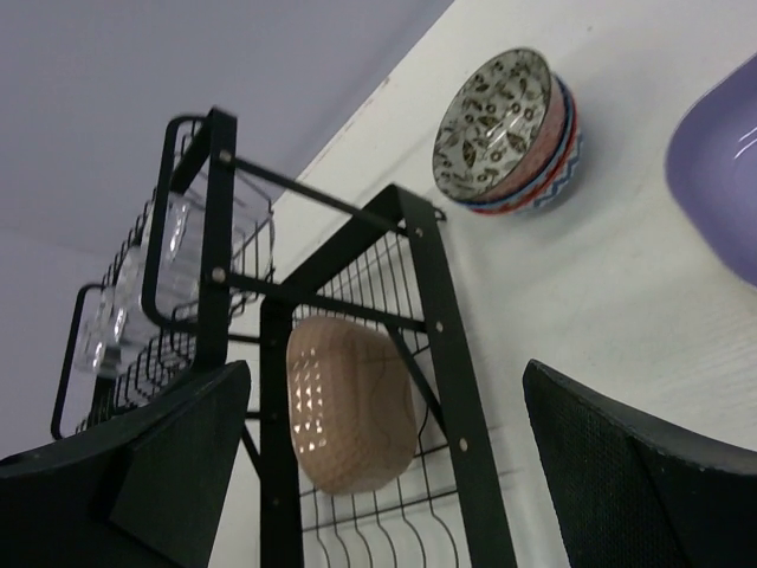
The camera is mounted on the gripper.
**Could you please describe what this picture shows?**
A black metal dish rack holding clear glasses and a rounded beige-pink dish stands on a light surface beside a stack of patterned bowls and a purple dish, with dark gripper fingers in the foreground.

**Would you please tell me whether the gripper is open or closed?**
The gripper is open.

**How far forward along the gripper's axis does the purple plate at [722, 166] sit relative to the gripper's fingertips?**
153 millimetres.

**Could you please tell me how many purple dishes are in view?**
There is one purple dish in view.

**Side of the purple plate at [722, 166] with respect to the end effector: left or right?**
Right.

